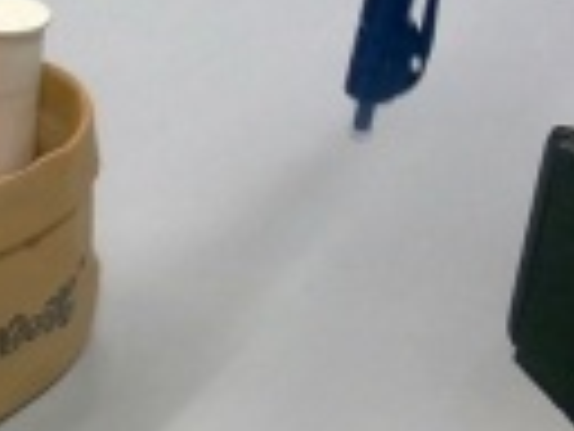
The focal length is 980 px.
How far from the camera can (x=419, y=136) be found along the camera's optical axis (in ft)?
1.302

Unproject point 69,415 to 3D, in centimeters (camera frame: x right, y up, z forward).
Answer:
(-5.9, -5.5, 26.1)

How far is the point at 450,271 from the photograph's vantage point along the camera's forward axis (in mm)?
331

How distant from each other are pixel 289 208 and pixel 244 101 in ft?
0.242

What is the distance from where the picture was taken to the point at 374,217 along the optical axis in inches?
13.80

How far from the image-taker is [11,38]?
230 millimetres

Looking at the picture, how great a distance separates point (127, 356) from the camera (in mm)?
281

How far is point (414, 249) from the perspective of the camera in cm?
33.9

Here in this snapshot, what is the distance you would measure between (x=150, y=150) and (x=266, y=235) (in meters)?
0.065

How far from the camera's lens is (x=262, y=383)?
28.1cm

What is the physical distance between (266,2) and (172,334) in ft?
0.783

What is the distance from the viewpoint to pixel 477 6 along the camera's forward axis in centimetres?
49.7

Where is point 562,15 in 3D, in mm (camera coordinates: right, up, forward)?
(124, 93, 496)

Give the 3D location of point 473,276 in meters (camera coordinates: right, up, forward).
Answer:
(0.056, -0.019, 0.331)

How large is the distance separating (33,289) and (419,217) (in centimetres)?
16.0

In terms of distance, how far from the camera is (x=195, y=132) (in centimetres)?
38.4

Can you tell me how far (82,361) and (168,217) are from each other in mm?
75
